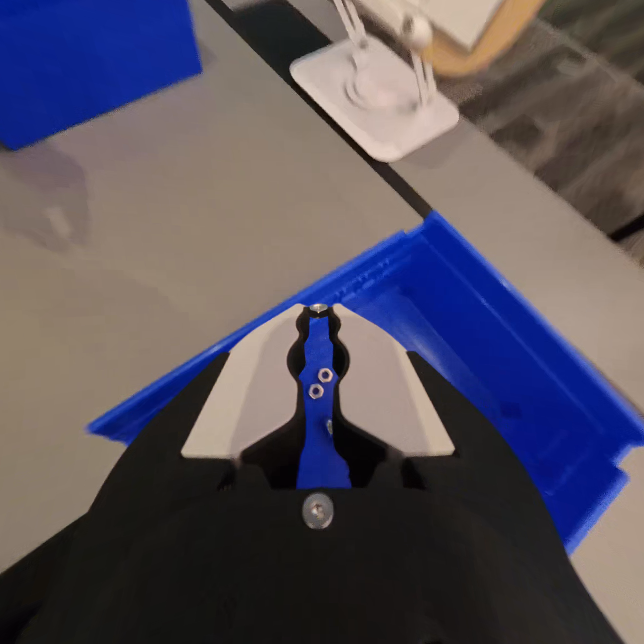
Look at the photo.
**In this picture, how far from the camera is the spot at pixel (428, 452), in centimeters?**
6.4 centimeters.

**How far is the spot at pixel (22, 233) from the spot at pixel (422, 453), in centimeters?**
44.5 centimeters.

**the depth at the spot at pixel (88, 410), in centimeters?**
25.0 centimeters.

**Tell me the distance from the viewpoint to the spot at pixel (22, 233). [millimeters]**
299 millimeters.

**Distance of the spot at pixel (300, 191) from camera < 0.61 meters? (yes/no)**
Yes.

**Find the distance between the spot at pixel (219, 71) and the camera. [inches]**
15.6 inches.

